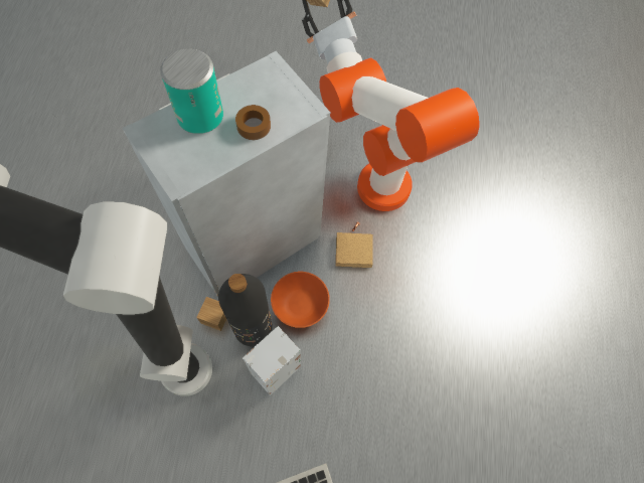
[INFO] the bowl at (x=300, y=299) → the bottle at (x=246, y=308) length: 28.5 centimeters.
[INFO] distance between the can at (x=192, y=91) and the surface at (x=177, y=242): 59.6 centimeters.
[INFO] sensor-to-cube at (x=211, y=314) distance: 110.5 centimeters.
[INFO] farthest of the surface at (x=166, y=312) and the bottle at (x=246, y=308): The bottle at (x=246, y=308).
[INFO] distance the cube at (x=211, y=314) to the surface at (x=166, y=312): 44.9 centimeters.
[INFO] direct distance the surface at (x=79, y=375)–the surface at (x=182, y=282): 29.3 centimeters.
[INFO] depth reading for the surface at (x=562, y=42): 155.2 centimeters.
[INFO] the bowl at (x=300, y=299) vs the can at (x=192, y=91) closest: The can.
